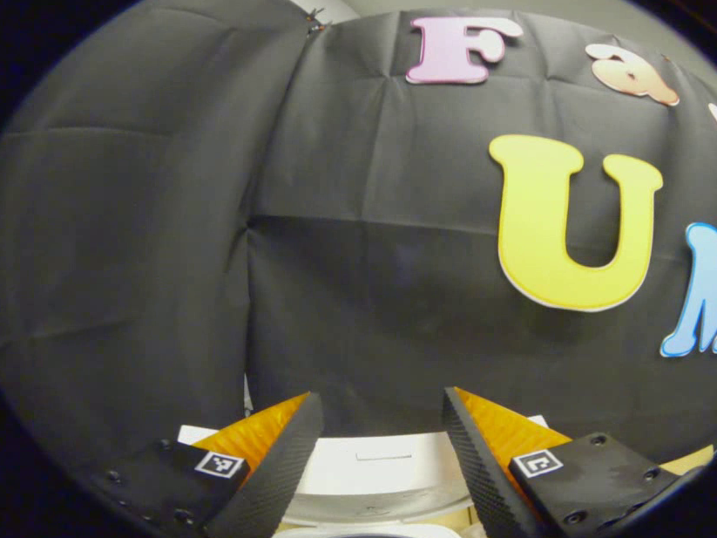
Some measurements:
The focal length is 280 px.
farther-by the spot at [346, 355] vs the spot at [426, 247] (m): 0.076
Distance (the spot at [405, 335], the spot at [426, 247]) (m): 0.199
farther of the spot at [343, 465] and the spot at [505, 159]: spot at [505, 159]
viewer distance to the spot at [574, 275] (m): 0.381
